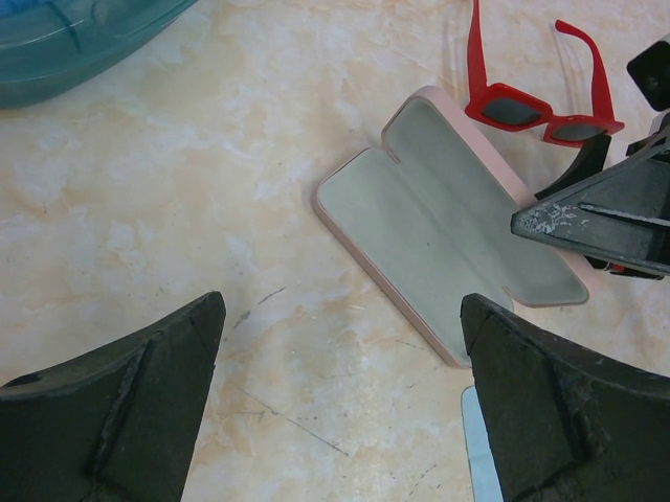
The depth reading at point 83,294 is 21.5 cm.
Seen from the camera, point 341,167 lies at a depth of 29.2 cm.
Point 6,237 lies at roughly 20.9 cm from the camera.
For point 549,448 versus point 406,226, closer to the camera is point 549,448.
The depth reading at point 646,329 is 36.0 cm.
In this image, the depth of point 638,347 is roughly 35.1 cm.
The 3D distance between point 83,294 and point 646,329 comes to 43.7 cm.
